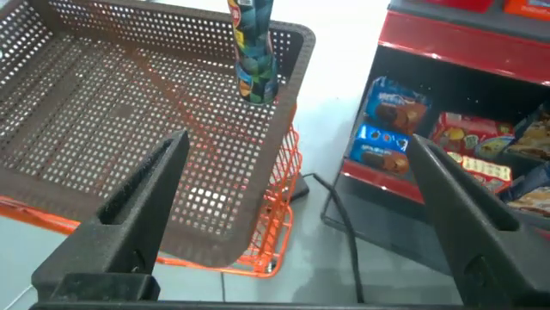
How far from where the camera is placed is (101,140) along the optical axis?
421mm

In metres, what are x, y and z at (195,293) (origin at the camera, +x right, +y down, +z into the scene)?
(-0.271, 0.456, 0.950)

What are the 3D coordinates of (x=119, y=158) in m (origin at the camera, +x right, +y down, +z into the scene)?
(-0.227, 0.000, 0.406)

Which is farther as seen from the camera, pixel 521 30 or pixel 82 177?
pixel 82 177

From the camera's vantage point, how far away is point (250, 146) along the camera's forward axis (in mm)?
403

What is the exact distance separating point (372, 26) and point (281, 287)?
4.765 feet

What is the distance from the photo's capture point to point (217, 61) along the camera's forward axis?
0.48 metres

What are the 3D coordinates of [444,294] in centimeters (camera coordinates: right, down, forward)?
(56.5, 45.1, 93.0)

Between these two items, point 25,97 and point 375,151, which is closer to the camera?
point 25,97

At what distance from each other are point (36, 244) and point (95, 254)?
1332mm

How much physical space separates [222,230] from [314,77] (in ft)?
4.10

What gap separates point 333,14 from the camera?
1.66 meters

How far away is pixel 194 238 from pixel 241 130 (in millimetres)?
163

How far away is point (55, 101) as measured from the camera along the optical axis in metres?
0.46

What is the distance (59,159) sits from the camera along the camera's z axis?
0.41m

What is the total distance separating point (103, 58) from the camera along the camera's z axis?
50.3cm

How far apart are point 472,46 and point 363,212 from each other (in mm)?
780

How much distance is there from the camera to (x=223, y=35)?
44.9 centimetres

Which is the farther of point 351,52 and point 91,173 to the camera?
point 351,52

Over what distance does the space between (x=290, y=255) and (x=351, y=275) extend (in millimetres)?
225

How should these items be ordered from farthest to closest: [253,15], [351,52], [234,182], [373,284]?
[351,52] → [373,284] → [234,182] → [253,15]

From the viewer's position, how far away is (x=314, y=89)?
4.653 ft

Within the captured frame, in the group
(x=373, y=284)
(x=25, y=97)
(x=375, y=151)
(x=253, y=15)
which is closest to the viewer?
(x=253, y=15)
